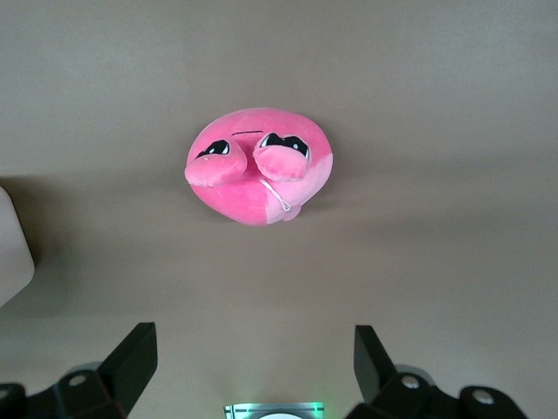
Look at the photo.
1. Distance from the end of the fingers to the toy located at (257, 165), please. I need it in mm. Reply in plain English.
Distance from the claw tips to the toy located at (257, 165) is estimated at 189 mm.
